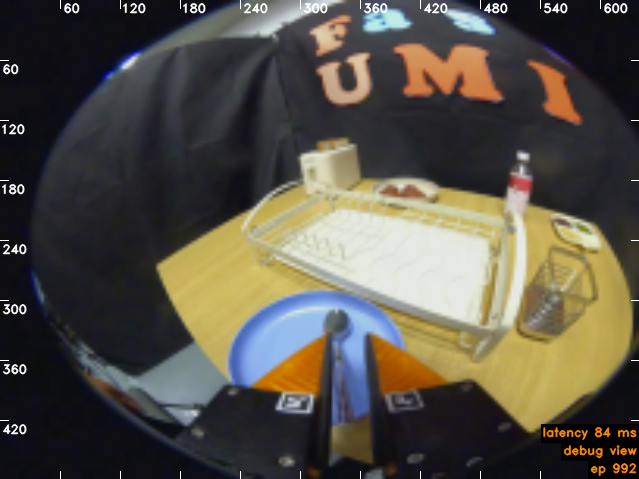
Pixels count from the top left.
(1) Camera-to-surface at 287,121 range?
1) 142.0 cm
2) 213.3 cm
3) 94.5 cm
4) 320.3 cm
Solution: 3)
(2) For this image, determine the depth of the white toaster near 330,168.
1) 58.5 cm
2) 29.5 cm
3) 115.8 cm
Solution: 1)
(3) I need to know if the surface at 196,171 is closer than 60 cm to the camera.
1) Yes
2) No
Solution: 2)
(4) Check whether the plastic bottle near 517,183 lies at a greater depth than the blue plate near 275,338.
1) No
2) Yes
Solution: 2)
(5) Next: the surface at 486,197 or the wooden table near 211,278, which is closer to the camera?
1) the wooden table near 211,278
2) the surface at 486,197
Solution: 1)
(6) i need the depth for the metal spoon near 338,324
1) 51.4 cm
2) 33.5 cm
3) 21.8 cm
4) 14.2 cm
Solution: 3)
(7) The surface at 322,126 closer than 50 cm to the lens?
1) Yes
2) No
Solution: 2)
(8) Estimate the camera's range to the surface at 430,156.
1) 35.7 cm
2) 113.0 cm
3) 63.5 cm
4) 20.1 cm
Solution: 3)
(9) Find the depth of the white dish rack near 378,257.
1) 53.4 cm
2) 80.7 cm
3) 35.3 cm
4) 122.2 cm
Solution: 3)
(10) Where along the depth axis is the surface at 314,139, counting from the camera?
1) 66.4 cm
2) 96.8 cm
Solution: 2)
